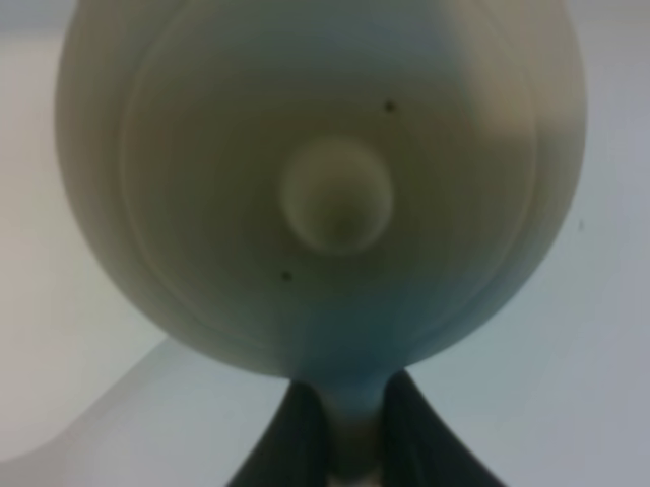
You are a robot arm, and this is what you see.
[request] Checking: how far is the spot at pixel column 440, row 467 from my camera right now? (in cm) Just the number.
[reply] 8.3
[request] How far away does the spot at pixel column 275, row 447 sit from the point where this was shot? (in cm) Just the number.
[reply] 9.0
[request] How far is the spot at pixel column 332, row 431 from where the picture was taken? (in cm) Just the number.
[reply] 10.7
